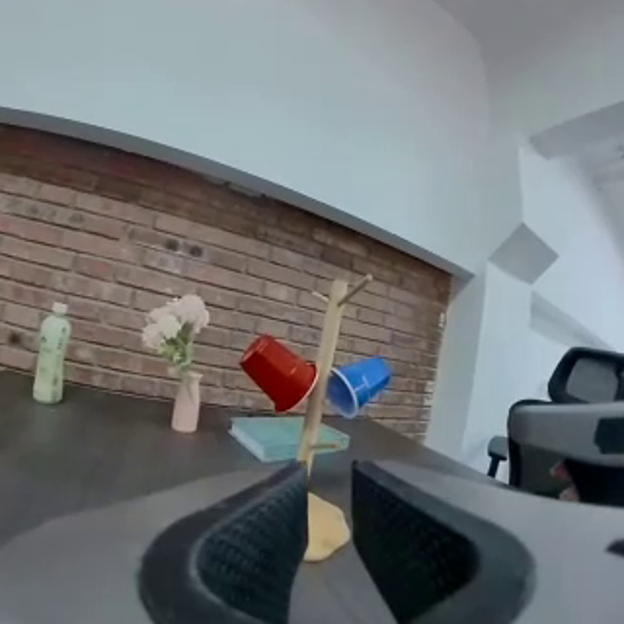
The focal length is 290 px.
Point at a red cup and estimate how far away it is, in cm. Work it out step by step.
Pixel: (279, 373)
Edges: (244, 353), (307, 396)
Span in the image = sqrt((307 - 244)^2 + (396 - 353)^2) = 76 px
Actual span: about 8.7 cm
Depth = focal length * actual span / span in the image = 290 * 8.7 / 76 = 33.2 cm
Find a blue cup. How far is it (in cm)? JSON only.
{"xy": [353, 387], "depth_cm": 36.8}
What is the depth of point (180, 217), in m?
0.801
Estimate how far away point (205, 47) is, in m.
0.686
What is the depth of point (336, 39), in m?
0.896
